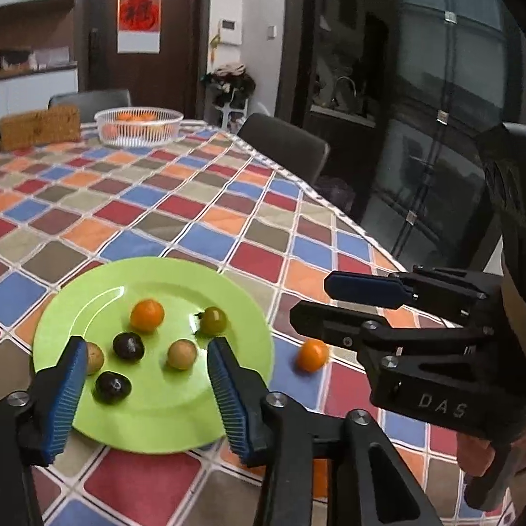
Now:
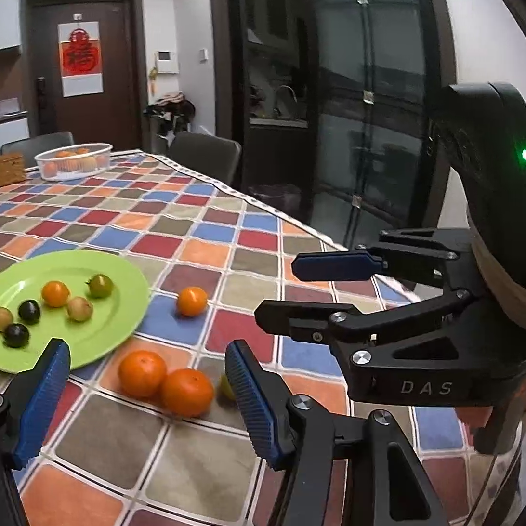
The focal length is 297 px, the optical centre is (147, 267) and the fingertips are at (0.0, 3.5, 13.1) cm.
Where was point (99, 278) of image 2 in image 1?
[213, 311]
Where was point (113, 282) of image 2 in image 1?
[227, 316]
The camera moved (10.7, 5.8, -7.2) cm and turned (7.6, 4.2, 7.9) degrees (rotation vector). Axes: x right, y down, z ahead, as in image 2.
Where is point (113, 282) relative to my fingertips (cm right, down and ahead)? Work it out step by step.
Same point in image 1: (227, 316)
Lens distortion: small
Corrected for the turn = (227, 316) rotated by (-7.6, -4.2, -7.9) degrees = (215, 346)
Parallax in x = 215 - 113 = 102 px
Pixels from centre = 215 - 147 = 68 px
Depth = (focal length · move right - pixels from centre · move ahead) / parallax = (297 · 10.7 - 68 · (-7.2)) / 102 = (3177.9 - (-489.6)) / 102 = 3667.5 / 102 = 36.0 cm
Right of the camera = (x - centre x) · depth / focal length = (113 - 147) · 36.0 / 297 = -4.1 cm
Down from the camera = (y - centre y) · depth / focal length = (282 - 267) · 36.0 / 297 = 1.8 cm
From the fingertips = (right, down, depth) - fingertips = (-4.1, 1.8, 36.0) - (0.0, 3.5, 13.1) = (-4.1, -1.7, 22.9) cm
Is that point where the fingertips would close? no
